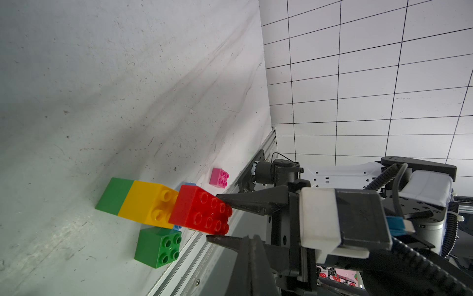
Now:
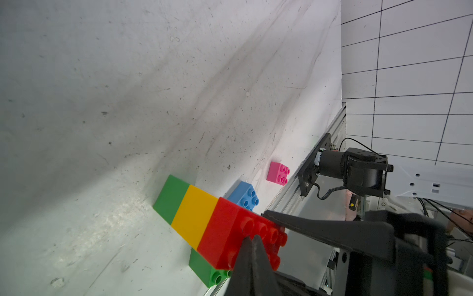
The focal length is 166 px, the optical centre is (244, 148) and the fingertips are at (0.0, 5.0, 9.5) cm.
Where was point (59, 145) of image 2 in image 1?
[19, 134]
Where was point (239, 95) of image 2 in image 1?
[184, 110]
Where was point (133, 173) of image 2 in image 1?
[86, 165]
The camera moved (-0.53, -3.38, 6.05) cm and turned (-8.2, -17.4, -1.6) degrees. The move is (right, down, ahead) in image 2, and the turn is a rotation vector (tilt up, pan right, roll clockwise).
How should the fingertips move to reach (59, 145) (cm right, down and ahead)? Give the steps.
Same point in image 1: (19, 134)
Lens distortion: small
Corrected for the turn = (19, 134) rotated by (8.2, 17.4, 1.6) degrees = (120, 112)
Parallax in x = 120 - 59 = 61 px
Pixels from centre = 120 - 244 = -124 px
Depth = (focal length * move right - pixels from centre * move ahead) / parallax = (166 * (-0.53) - (-124) * 6.05) / 61 = (-87.98 - (-750.2)) / 61 = 662.22 / 61 = 10.9 cm
Right of the camera = (x - centre x) * depth / focal length = (59 - 244) * 10.9 / 166 = -12.1 cm
Down from the camera = (y - centre y) * depth / focal length = (145 - 148) * 10.9 / 166 = -0.2 cm
Offset = (right, down, depth) - fingertips = (-12.1, -0.2, 10.9) - (0.0, 5.0, 9.5) = (-12.1, -5.2, 1.4) cm
Between the fingers? no
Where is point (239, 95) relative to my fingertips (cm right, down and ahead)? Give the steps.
Same point in image 1: (184, 110)
Lens distortion: small
Corrected for the turn = (184, 110) rotated by (8.2, 17.4, 1.6) degrees = (237, 86)
Parallax in y = 86 - 95 = -9 px, too small to triangulate
Estimated depth ~ 21.6 cm
Right of the camera ~ -0.6 cm
Down from the camera ~ -6.6 cm
Offset = (right, down, depth) - fingertips = (-0.6, -6.6, 21.6) - (0.0, 5.0, 9.5) = (-0.6, -11.6, 12.1) cm
Between the fingers? no
